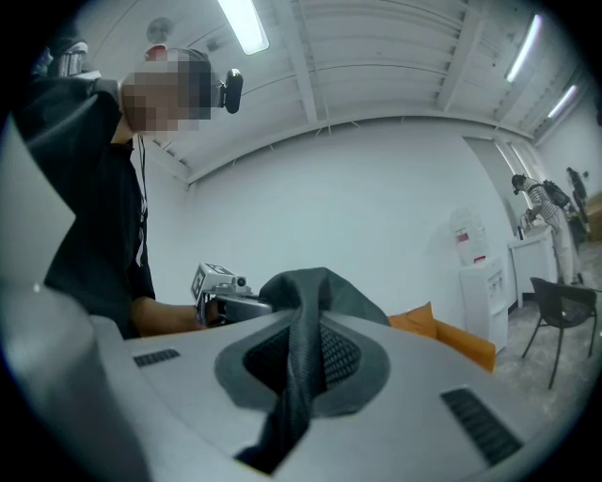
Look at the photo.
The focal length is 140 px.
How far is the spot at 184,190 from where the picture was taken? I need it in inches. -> The spot at 184,190 sits about 65.5 inches away.
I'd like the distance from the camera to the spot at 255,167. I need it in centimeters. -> Looks like 160.3 centimeters.
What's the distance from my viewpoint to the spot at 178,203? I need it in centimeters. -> Approximately 154.8 centimeters.
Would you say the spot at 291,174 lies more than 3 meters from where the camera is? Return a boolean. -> false
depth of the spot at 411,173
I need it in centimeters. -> The camera is 117.6 centimeters from the spot at 411,173.
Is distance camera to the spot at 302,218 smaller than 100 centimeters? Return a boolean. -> false
